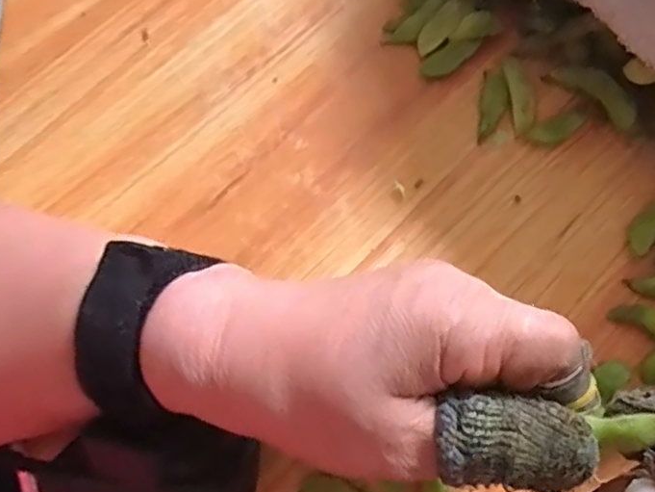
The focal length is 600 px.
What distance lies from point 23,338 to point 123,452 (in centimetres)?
5.0

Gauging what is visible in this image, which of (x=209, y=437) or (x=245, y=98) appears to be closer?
(x=209, y=437)

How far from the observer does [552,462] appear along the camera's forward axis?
0.166 metres

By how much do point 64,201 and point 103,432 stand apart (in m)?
0.121

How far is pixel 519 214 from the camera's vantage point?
0.868 ft

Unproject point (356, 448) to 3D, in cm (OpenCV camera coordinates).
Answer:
(0.9, 5.9, 17.4)

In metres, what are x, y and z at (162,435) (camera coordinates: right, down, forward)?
(-0.054, 0.063, 0.208)

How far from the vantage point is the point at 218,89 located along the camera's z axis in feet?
0.985

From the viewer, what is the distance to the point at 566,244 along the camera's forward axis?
0.258m

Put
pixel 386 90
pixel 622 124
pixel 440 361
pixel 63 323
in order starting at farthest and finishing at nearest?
1. pixel 386 90
2. pixel 622 124
3. pixel 63 323
4. pixel 440 361

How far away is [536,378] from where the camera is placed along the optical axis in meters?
0.172

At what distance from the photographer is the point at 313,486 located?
0.761 ft

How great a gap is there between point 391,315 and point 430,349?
0.049ft

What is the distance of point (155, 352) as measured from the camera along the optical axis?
0.191 m

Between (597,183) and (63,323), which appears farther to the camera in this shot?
(597,183)

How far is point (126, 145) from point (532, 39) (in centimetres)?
19.9

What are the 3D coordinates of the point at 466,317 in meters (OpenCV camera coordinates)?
(0.040, 0.021, 0.171)

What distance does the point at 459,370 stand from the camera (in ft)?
0.559

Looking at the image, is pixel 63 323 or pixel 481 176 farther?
pixel 481 176

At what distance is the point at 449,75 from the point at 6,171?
21.4 cm

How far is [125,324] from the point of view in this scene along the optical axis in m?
0.192

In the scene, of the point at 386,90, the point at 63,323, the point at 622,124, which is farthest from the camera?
the point at 386,90

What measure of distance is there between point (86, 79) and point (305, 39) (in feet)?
0.360
